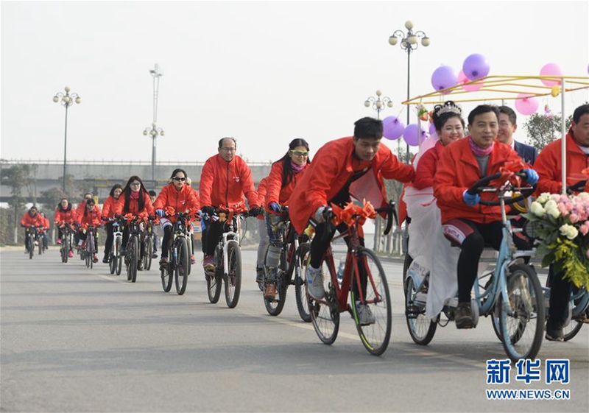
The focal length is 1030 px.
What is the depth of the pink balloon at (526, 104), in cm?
1351.6
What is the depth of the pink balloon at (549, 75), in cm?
1207.0
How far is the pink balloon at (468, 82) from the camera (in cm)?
1294.5
